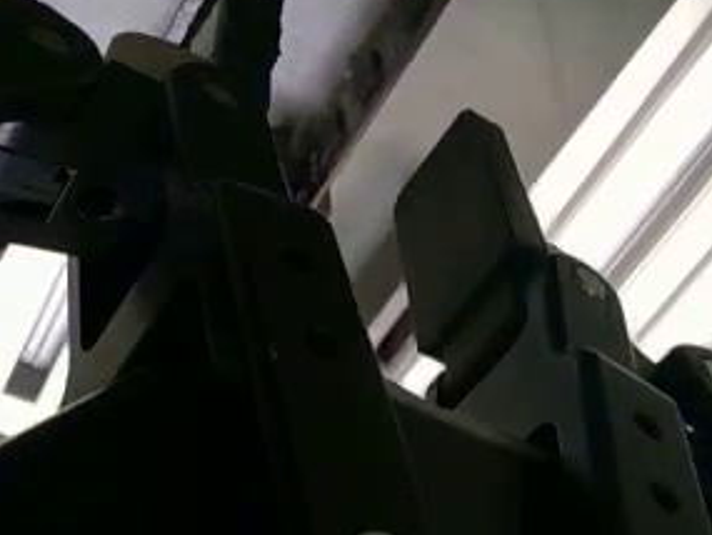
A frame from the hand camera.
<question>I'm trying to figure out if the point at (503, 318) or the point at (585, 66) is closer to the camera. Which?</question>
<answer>point at (503, 318)</answer>
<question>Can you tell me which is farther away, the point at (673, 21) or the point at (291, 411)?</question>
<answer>point at (673, 21)</answer>
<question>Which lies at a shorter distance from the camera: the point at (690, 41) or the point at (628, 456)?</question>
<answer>point at (628, 456)</answer>
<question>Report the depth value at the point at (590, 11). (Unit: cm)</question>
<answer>20.0</answer>
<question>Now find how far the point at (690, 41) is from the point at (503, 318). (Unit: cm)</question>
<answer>12.1</answer>
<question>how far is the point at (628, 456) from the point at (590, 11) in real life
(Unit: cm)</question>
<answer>13.3</answer>
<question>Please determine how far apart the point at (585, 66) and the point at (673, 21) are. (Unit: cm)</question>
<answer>2.2</answer>
